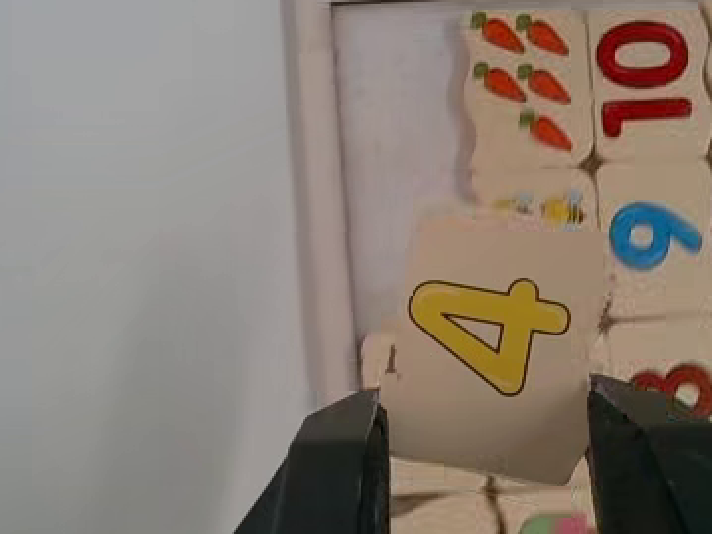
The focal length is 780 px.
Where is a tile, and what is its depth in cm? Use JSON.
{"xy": [657, 207], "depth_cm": 17.7}
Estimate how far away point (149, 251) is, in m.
0.17
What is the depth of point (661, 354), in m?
0.18
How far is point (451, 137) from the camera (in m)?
0.17
